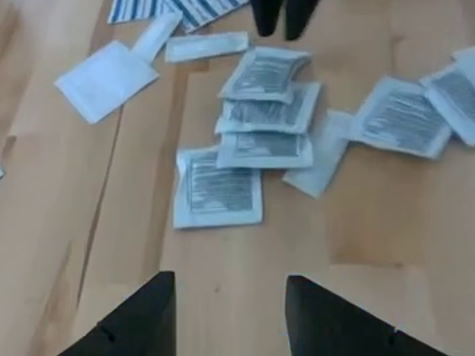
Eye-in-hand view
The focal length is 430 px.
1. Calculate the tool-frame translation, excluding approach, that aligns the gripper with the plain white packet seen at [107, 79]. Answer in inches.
3.0 in left; 1.7 in up.
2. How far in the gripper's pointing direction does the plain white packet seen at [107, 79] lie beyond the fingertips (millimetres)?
232 mm.
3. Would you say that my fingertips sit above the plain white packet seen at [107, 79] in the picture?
No.
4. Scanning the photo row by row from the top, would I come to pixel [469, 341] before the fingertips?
No.
